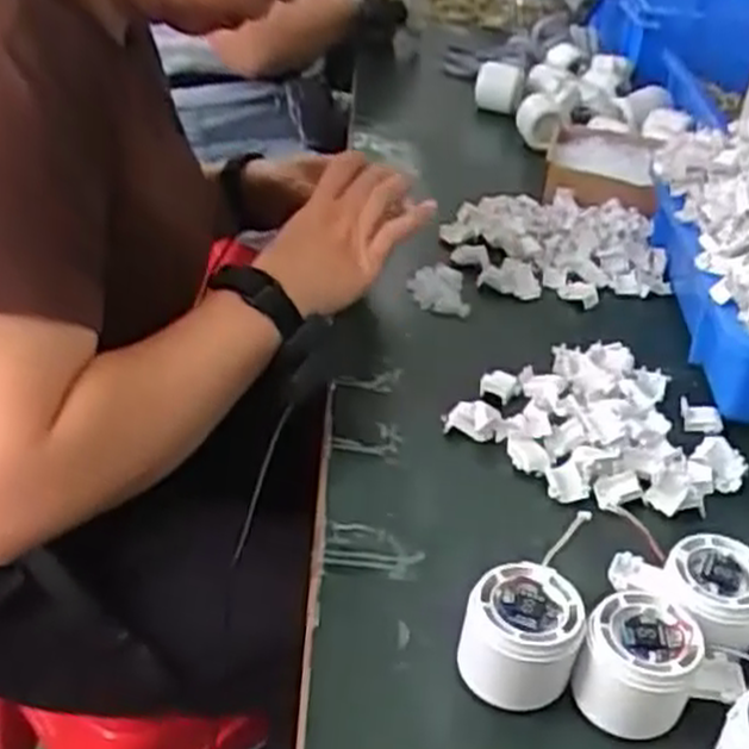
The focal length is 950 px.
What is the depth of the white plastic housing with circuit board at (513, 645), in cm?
48.2
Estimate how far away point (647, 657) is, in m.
0.452
